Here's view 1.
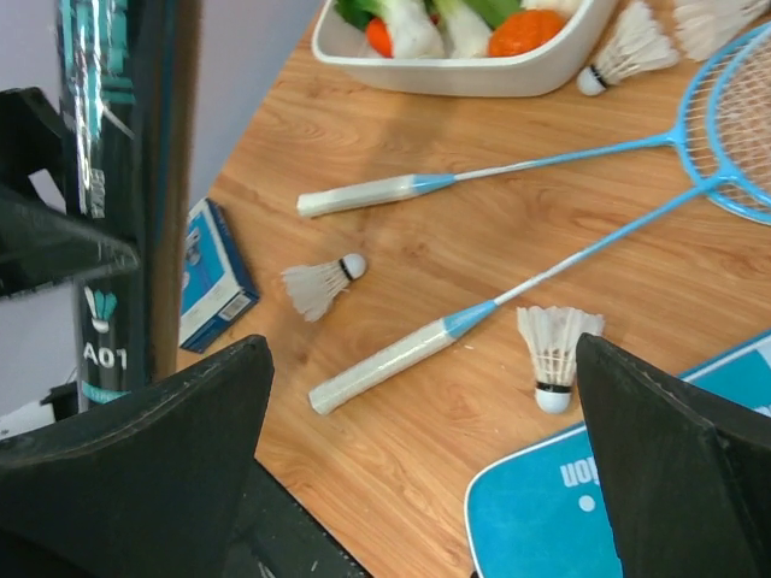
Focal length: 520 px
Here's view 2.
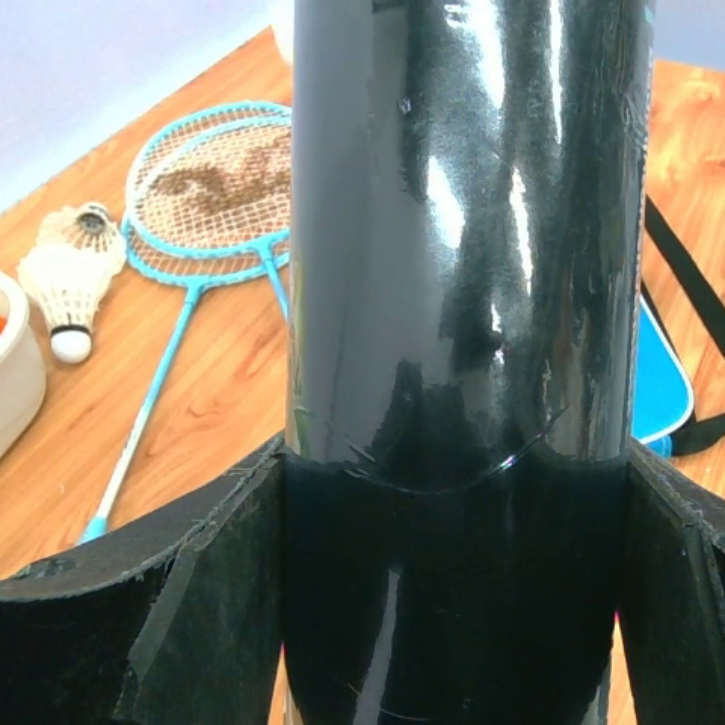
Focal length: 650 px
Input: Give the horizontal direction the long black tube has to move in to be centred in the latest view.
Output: left
